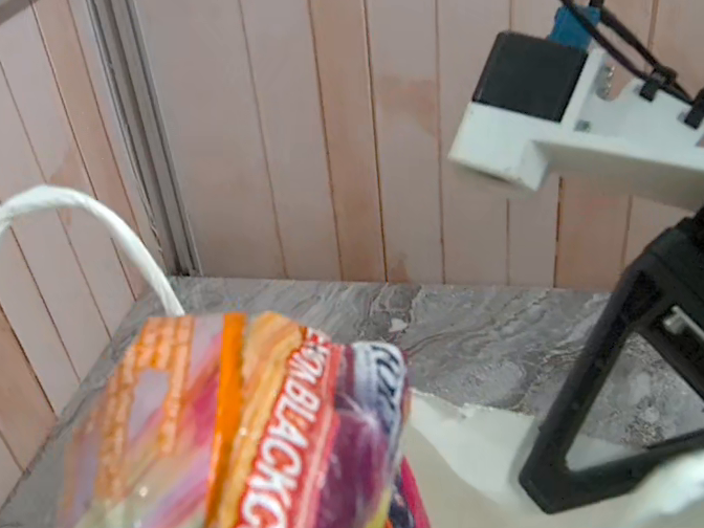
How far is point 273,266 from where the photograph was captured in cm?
90.3

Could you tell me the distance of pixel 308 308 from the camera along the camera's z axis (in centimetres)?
77.3

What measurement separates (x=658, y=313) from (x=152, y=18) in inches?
26.05

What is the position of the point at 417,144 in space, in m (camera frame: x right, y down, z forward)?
(0.062, -0.118, 0.789)

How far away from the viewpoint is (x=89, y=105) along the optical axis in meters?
0.728

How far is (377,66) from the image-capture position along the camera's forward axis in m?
0.750

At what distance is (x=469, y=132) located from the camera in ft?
0.832

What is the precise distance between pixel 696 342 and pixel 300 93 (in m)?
0.602

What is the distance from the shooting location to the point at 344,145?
80.2 centimetres

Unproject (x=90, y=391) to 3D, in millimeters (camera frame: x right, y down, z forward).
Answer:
(-275, 124, 691)

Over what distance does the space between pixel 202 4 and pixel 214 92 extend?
0.090 m

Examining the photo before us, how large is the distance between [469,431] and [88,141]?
605mm

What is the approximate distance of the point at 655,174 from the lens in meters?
0.241

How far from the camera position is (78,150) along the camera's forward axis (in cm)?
71.3

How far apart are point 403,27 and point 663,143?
51.6cm

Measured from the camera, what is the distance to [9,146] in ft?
2.006

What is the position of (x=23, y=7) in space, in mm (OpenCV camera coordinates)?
(-310, -223, 628)
